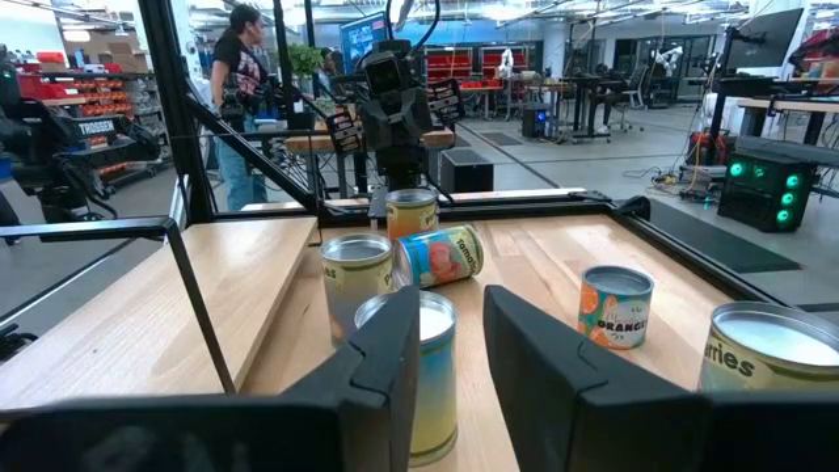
If I drag the tomato can located at x=438, y=256 straight away from the orange pineapple can located at x=616, y=293, which way does it move in the image, right or left?
left
A sideways reach starts at the tomato can located at x=438, y=256 and ends at the orange pineapple can located at x=616, y=293. Which image direction is that, right or left?
right
